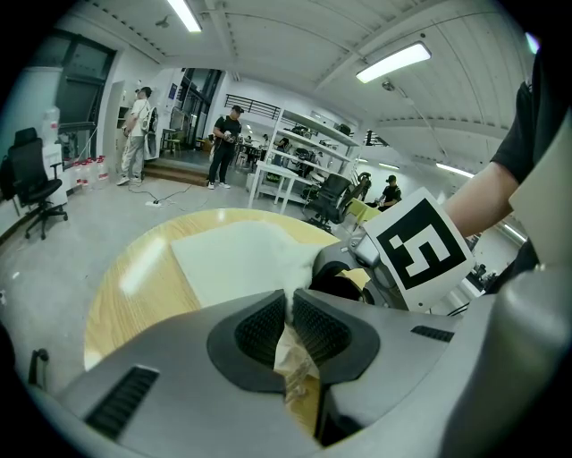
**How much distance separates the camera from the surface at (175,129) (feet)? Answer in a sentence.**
The depth is 9.8 ft.

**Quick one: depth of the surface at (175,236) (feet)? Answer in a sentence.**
It's roughly 0.7 ft from the lens.

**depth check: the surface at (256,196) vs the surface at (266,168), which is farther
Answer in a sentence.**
The surface at (256,196) is the farther one.

